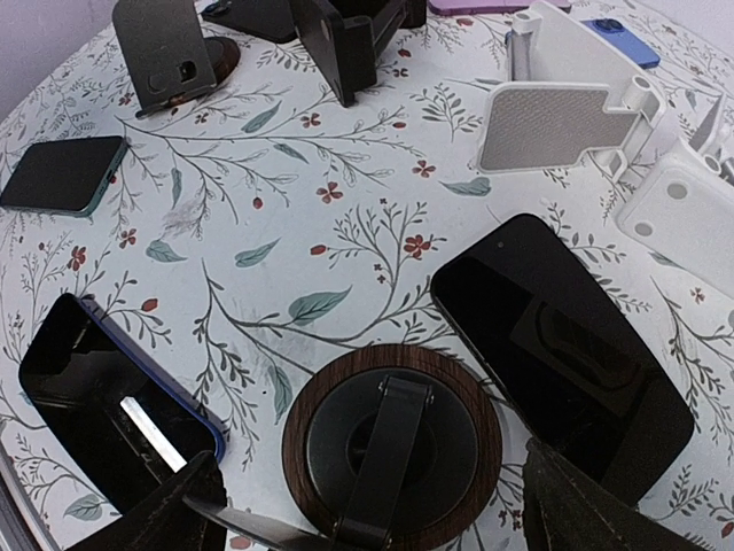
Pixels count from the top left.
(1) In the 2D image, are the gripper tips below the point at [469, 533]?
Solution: No
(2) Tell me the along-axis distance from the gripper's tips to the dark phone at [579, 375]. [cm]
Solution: 5.6 centimeters
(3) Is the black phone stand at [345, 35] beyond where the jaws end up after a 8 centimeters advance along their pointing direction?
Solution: Yes
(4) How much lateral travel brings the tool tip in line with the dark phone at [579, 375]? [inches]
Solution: Right: 3.7 inches
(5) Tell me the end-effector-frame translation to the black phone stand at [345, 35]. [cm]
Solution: Left: 1.3 centimeters, up: 12.6 centimeters, forward: 16.7 centimeters
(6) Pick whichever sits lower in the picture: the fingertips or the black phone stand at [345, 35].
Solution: The fingertips
